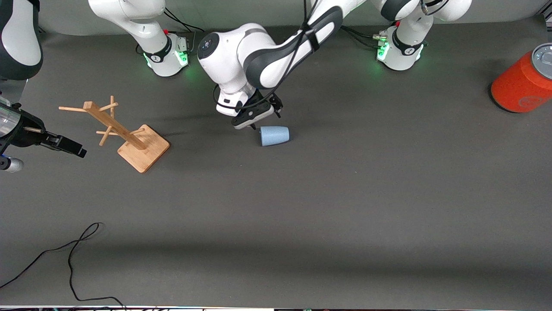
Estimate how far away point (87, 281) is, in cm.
97.7
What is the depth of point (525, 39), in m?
1.257
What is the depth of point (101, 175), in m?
1.116
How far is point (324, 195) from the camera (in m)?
1.049
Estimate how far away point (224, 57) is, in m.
0.634
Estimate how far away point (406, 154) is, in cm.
108.7
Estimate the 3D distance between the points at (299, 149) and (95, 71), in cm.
100.5
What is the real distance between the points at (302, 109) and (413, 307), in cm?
80.4
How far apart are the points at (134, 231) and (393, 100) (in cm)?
113.9
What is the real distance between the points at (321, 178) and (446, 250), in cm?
48.5
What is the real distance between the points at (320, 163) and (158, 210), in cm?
63.6
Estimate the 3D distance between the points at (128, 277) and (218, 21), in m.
1.133
